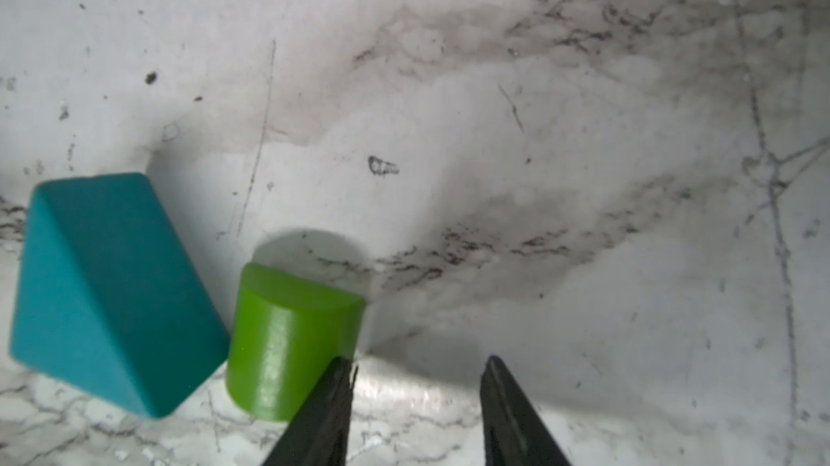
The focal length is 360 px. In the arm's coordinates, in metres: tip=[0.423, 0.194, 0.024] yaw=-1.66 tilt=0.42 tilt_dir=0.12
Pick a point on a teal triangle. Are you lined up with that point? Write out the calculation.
Teal triangle: pixel (103, 296)
Going straight down, the gripper lands at: (425, 368)
Error right in the picture ≈ -0.072 m
Error up in the picture ≈ 0.026 m
Picture right, in the arm's axes = (cos(yaw), sin(yaw)) = (cos(-1.66), sin(-1.66)) = (-0.089, -0.996)
Picture up, in the arm's axes = (-sin(yaw), cos(yaw)) = (0.996, -0.089)
Move = error right × picture right + error up × picture up = -0.072 × (-0.089, -0.996) + 0.026 × (0.996, -0.089) = (0.032, 0.069) m
Target = tip + move = (0.423, 0.194) + (0.032, 0.069) = (0.455, 0.263) m
Distance to move = √(0.032² + 0.069²) = 0.076 m
Lined up (within 0.02 m)? 0.076 ≥ 0.02, so no
